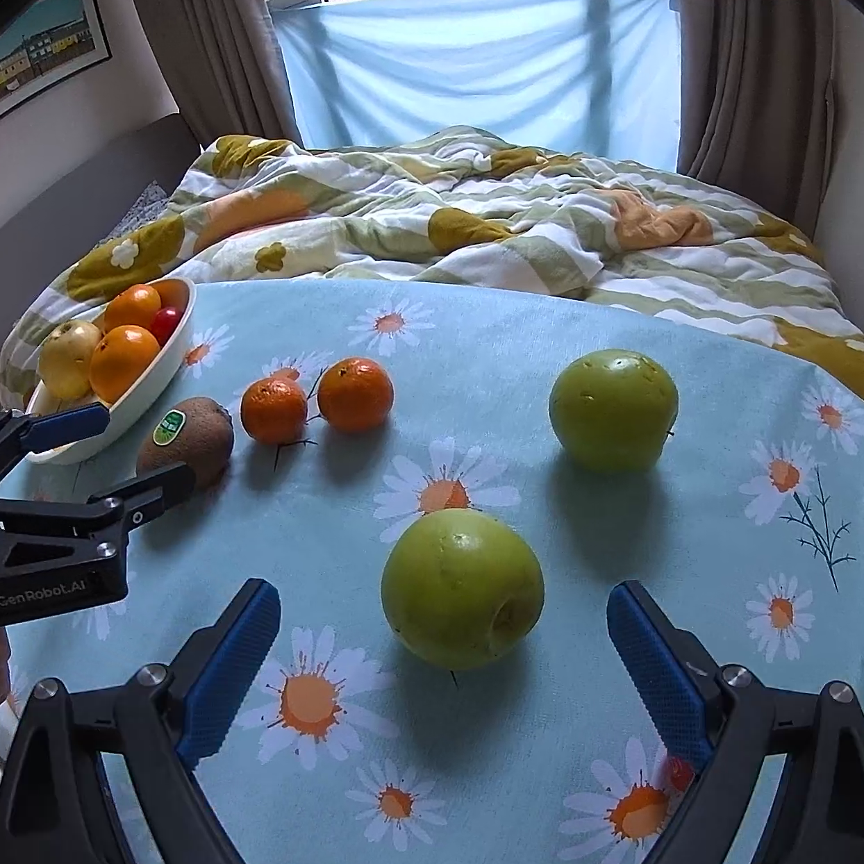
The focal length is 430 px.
The breadth of the green apple located at (461, 588) is about 2 in.
The rumpled quilt located at (474, 217) is at a depth of 24 in.
